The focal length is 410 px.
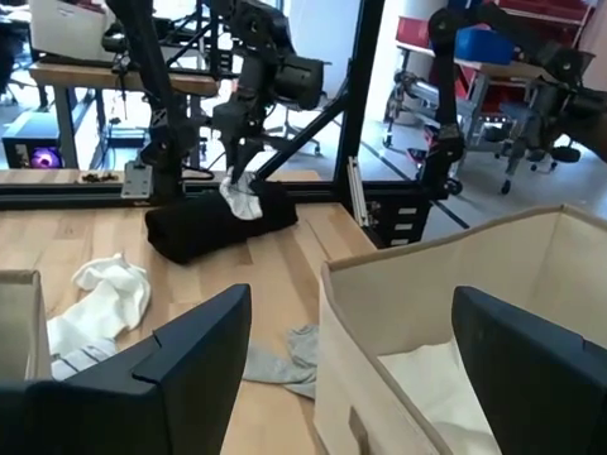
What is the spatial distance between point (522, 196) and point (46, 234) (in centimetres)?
355.0

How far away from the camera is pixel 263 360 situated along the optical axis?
1.569ft

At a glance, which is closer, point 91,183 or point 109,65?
point 91,183

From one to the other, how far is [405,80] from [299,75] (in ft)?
11.149

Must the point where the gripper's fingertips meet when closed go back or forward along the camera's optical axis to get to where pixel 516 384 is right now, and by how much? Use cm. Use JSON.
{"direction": "back", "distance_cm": 3.5}

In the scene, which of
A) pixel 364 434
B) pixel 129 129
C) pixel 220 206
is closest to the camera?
pixel 364 434

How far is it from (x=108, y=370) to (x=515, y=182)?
4.145 metres

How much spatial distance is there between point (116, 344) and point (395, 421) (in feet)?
1.211

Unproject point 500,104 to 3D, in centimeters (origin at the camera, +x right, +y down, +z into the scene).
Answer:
(167.1, -104.7, 344.3)

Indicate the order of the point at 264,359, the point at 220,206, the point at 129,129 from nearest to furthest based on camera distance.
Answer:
the point at 264,359 → the point at 220,206 → the point at 129,129

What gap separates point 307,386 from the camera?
1.461 ft

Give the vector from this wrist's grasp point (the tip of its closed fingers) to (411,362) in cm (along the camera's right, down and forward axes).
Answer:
(9.3, 11.2, 28.7)

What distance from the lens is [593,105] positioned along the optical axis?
53.9cm

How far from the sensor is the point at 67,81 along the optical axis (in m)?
1.746

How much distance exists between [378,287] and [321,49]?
344.7cm

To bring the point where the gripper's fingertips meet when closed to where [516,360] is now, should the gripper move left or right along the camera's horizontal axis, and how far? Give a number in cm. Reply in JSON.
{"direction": "right", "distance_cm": 2.7}

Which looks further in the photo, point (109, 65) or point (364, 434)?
point (109, 65)

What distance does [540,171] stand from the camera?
4070 millimetres

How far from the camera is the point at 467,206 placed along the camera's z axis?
121.31 inches

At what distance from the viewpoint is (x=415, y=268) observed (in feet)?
1.158

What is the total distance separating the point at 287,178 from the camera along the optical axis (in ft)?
3.151

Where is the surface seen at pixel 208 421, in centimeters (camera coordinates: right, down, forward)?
(-1.8, 3.6, 7.5)

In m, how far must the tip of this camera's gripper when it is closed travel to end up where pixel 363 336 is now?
0.273

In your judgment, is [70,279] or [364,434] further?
[70,279]

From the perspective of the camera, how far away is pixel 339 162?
858 millimetres

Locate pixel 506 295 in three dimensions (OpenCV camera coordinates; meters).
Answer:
(0.220, 0.074, 0.438)

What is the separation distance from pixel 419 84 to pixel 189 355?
3864 millimetres
